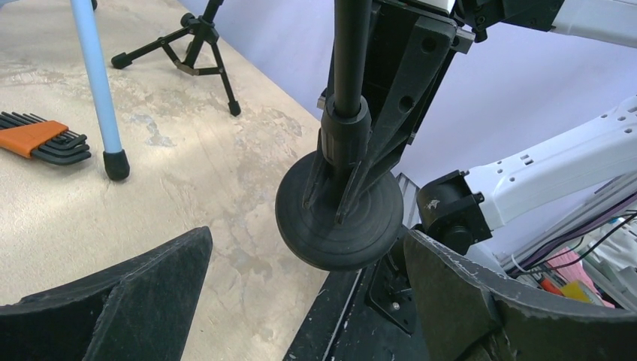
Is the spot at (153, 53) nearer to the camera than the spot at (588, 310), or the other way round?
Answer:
spot at (588, 310)
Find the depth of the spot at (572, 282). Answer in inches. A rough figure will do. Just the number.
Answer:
30
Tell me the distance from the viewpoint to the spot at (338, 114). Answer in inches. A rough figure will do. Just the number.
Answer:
6
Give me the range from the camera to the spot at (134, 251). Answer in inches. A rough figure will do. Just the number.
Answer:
10
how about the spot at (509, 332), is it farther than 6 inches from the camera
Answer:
no
